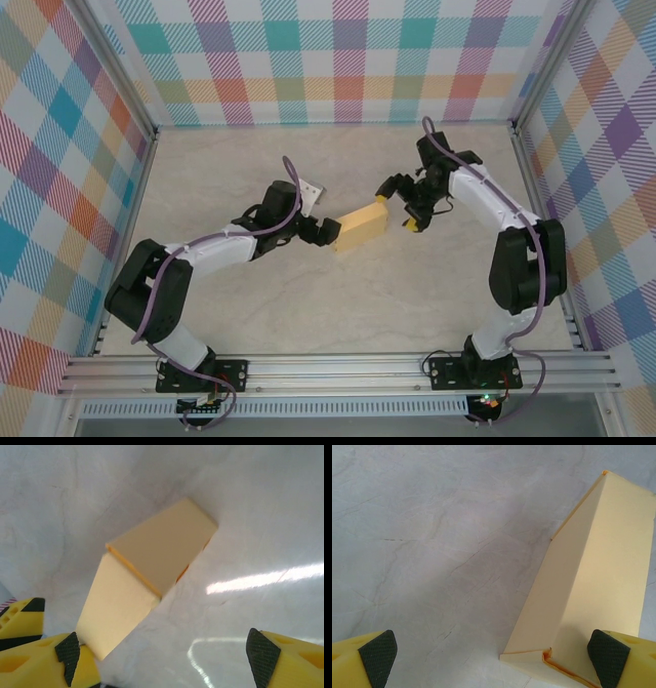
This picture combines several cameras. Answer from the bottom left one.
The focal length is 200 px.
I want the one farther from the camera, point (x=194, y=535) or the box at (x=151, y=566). Point (x=194, y=535)
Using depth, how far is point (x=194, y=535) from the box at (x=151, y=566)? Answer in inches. ~2.1 in
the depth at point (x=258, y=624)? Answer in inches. ~8.2 in
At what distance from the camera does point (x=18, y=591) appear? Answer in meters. ~0.577 m
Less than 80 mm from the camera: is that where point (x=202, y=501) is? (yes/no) No
